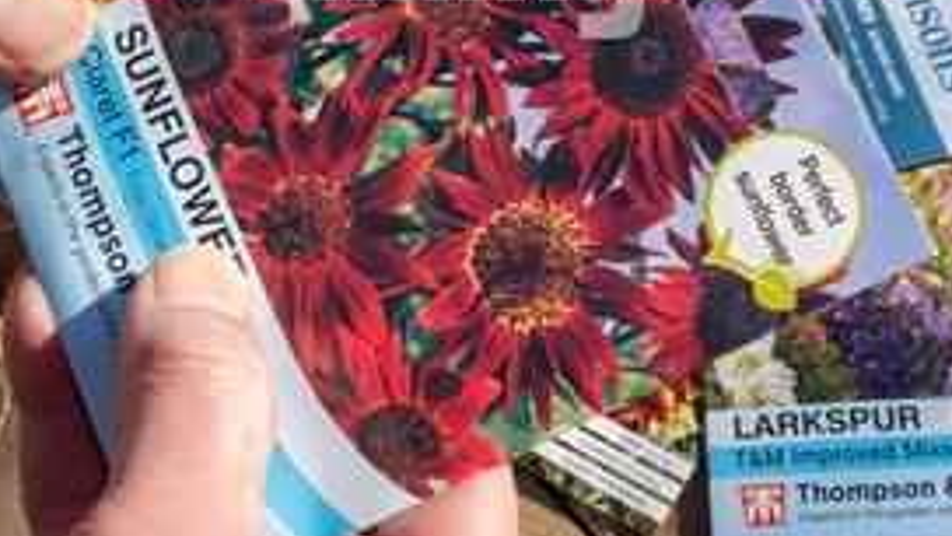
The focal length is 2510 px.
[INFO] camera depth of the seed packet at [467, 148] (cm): 50
